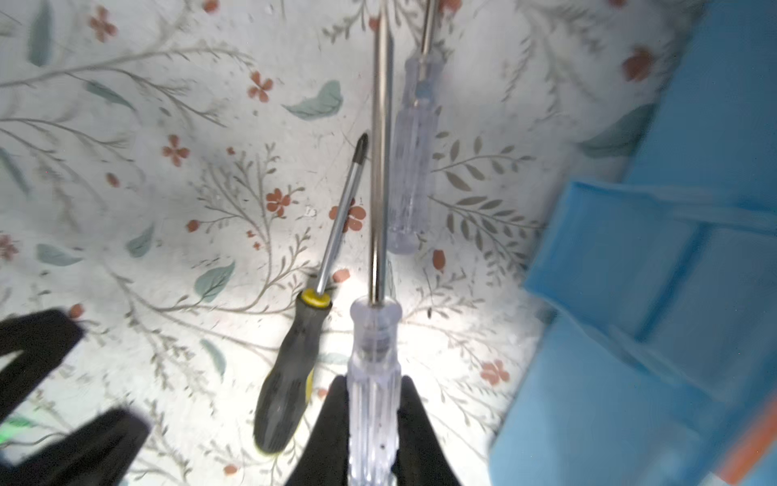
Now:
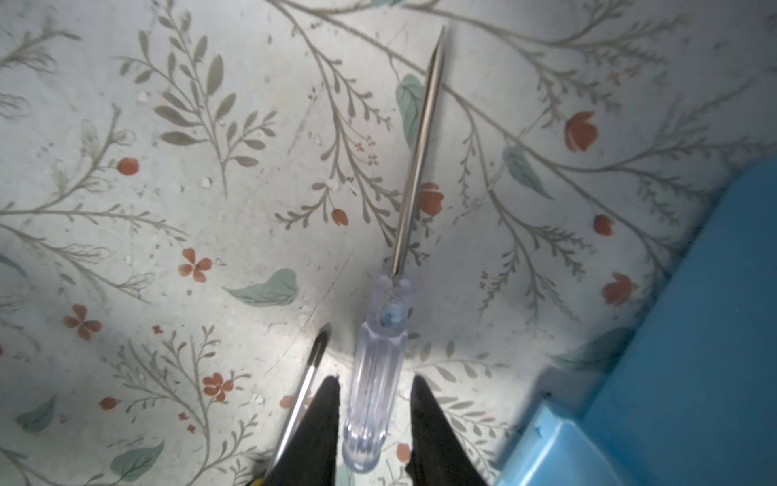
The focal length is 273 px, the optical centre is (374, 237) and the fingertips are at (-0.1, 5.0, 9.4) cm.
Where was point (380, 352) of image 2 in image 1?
[413, 122]
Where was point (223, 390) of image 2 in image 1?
[282, 205]
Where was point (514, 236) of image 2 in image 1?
[530, 21]
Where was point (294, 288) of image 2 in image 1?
[339, 99]
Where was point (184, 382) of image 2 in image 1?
[251, 199]
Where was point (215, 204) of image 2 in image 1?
[275, 28]
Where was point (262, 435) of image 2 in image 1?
[314, 248]
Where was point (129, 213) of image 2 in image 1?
[211, 47]
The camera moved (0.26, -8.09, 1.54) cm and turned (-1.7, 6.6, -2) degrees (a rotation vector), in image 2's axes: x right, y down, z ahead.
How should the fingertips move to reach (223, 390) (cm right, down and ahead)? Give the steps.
Same point in image 1: (282, 205)
Lens distortion: small
Corrected for the turn = (282, 205) rotated by (1.7, -6.6, 2) degrees = (246, 191)
Disparity in y = 191 - 390 = -199 px
Pixels from centre = 191 - 237 = -46 px
Depth = (focal length · move down - pixels from centre · move ahead) / disparity = (273 · (-8.09) - (-46) · 1.54) / (-199) = (-2208.57 - (-70.84)) / (-199) = -2137.73 / (-199) = 10.7 cm
Right of the camera ≈ -5.9 cm
Down from the camera ≈ 5.6 cm
Offset = (right, down, depth) - fingertips = (-5.9, 5.6, 10.7) - (-0.1, 5.0, 9.4) = (-5.8, 0.6, 1.3) cm
Would the fingertips close on that exact spot? no
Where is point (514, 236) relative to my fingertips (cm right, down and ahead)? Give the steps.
Same point in image 1: (530, 21)
Lens distortion: small
Corrected for the turn = (530, 21) rotated by (1.7, -6.6, 2) degrees = (501, 26)
Disparity in y = 26 - 236 = -210 px
Pixels from centre = 26 - 237 = -211 px
Depth = (focal length · move down - pixels from centre · move ahead) / disparity = (273 · (-8.09) - (-211) · 1.54) / (-210) = (-2208.57 - (-324.94)) / (-210) = -1883.63 / (-210) = 9.0 cm
Right of the camera = (x - centre x) · depth / focal length = (514 - 374) · 9.0 / 273 = 4.6 cm
Down from the camera = (y - centre y) · depth / focal length = (236 - 237) · 9.0 / 273 = 0.0 cm
Offset = (right, down, depth) - fingertips = (4.6, 0.0, 9.0) - (-0.1, 5.0, 9.4) = (4.7, -5.0, -0.4) cm
Would the fingertips close on that exact spot? no
